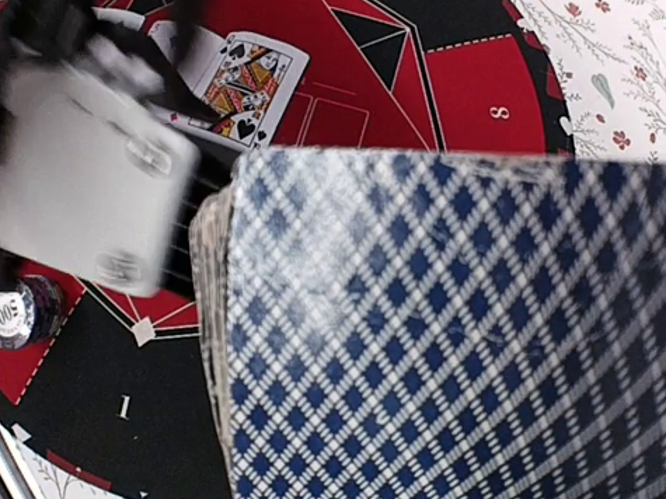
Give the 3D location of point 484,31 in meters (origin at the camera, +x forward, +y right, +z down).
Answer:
(0.318, 0.111, -0.162)

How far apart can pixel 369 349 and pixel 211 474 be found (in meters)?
0.240

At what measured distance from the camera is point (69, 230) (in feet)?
0.349

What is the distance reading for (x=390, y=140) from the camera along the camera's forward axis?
0.292 metres

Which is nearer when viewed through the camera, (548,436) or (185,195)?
(548,436)

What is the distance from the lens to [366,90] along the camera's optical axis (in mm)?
298

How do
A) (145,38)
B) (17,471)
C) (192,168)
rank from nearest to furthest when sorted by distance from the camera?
(192,168)
(145,38)
(17,471)

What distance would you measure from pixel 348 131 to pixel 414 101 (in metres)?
0.050

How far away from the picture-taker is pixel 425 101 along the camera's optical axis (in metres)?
0.300

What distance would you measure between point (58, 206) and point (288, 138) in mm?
194

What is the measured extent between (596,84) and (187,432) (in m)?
0.378

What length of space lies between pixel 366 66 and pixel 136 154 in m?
0.238

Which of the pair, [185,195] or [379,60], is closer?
[185,195]

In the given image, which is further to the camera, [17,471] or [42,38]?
[17,471]

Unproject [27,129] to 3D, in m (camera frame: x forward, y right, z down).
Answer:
(0.109, -0.084, -0.031)

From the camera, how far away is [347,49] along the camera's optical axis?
30.4cm

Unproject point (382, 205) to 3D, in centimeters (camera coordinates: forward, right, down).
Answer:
(4.3, 0.4, -0.4)

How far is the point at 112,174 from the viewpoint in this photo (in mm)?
100

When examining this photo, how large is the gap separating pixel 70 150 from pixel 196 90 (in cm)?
19.7

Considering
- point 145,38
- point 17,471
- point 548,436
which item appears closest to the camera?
point 548,436

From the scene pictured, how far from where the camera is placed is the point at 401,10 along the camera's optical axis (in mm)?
315

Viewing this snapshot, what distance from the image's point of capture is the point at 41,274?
0.257m

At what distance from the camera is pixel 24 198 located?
0.112 m
